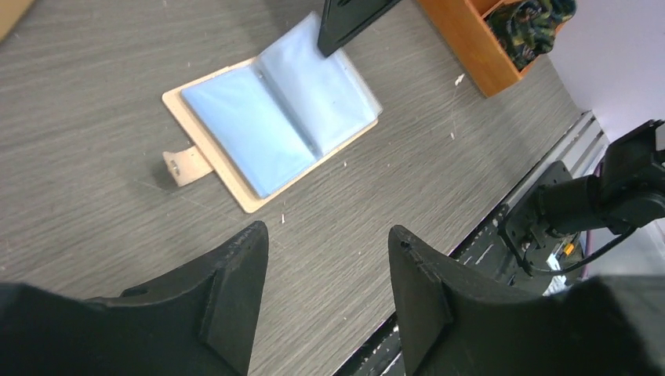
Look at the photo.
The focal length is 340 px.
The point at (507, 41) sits 39.9 centimeters from the camera.
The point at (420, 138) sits 35.8 centimeters from the camera.
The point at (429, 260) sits 9.7 centimeters from the camera.
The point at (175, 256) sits 21.2 centimeters from the camera.
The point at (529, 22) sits 40.3 centimeters from the camera.
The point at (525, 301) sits 4.3 centimeters from the camera.
